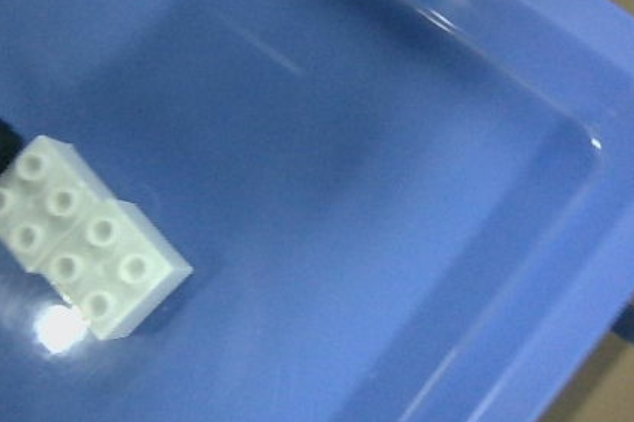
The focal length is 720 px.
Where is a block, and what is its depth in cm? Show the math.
Pixel: (105, 257)
Opposite edges: (8, 168), (153, 308)
Size in pixels = sqrt((153 - 8)**2 + (308 - 168)**2) = 202 px
Physical size ~ 6.5 cm
Distance from the camera = focal length * physical size / size in pixels = 720 * 6.5 / 202 = 23.2 cm
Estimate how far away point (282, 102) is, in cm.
24.2
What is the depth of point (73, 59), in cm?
25.6
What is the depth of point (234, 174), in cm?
24.1
